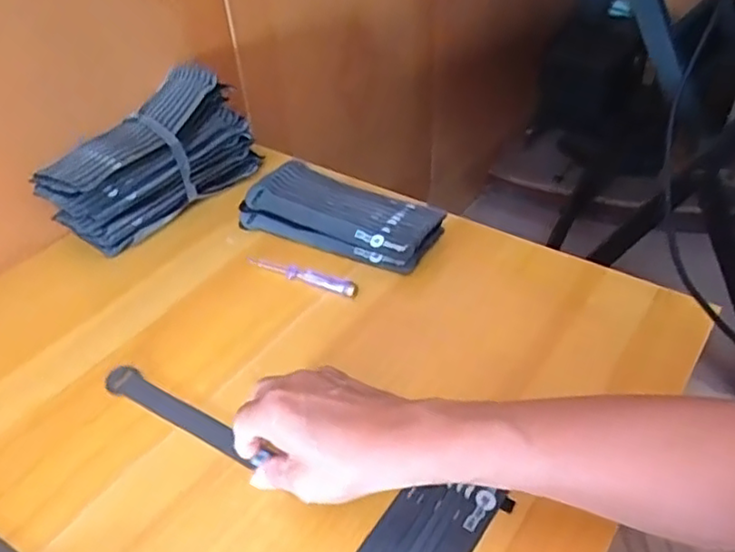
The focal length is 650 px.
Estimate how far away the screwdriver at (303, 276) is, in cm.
61.3
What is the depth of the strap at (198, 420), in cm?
49.9
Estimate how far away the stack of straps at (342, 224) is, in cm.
66.6
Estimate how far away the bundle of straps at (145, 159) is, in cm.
67.8
